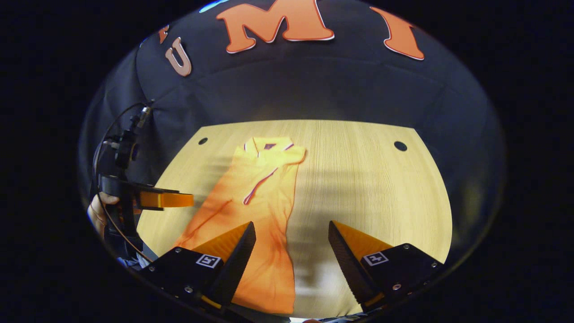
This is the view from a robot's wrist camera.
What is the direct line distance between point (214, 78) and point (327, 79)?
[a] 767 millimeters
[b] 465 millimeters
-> b
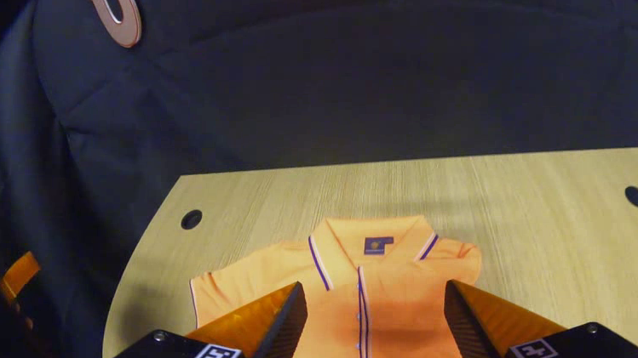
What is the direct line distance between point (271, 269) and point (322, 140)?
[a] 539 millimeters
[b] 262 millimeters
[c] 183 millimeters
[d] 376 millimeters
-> b
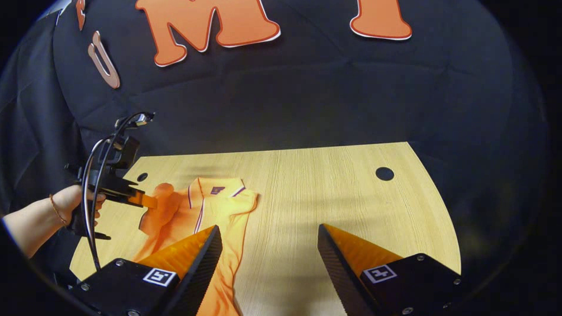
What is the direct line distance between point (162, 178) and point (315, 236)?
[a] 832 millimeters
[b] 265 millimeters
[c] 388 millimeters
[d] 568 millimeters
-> d
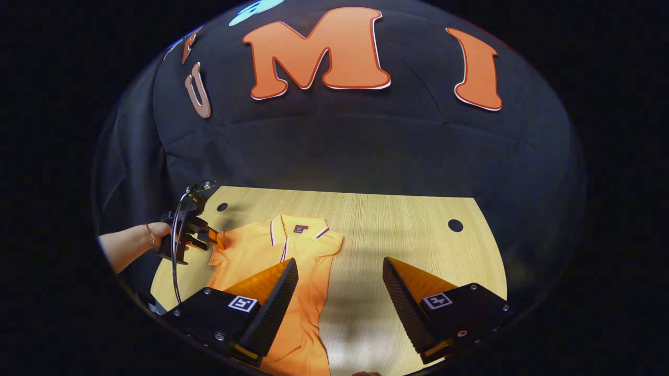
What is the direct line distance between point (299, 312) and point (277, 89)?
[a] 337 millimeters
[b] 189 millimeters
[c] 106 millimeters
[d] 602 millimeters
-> d
